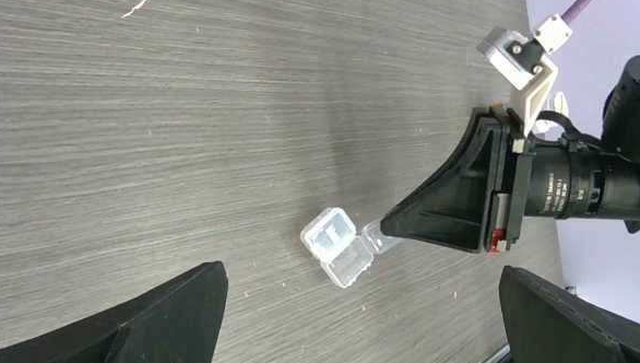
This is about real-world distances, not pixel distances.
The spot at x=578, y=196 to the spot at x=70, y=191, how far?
319 mm

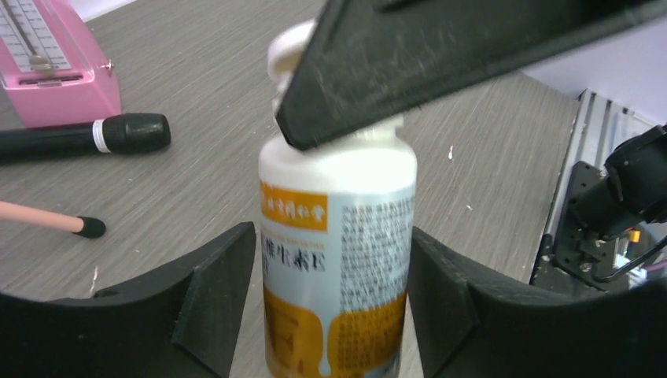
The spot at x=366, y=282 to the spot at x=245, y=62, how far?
494 mm

